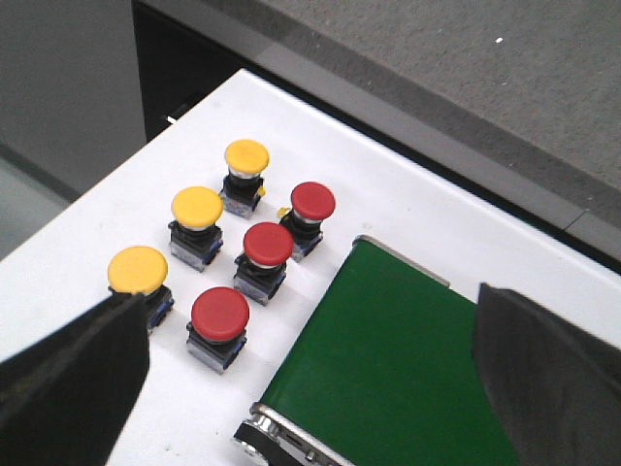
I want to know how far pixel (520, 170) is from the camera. The depth is 488 mm.
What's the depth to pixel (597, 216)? Pixel (597, 216) sits about 480 mm away.
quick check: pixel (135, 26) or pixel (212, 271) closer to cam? Pixel (212, 271) is the nearer one.
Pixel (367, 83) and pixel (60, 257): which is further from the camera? The more distant is pixel (367, 83).
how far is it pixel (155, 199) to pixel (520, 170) Best guess: 362 mm.
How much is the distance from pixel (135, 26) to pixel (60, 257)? Around 378 mm.
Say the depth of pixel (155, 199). Pixel (155, 199) sits about 444 mm away.
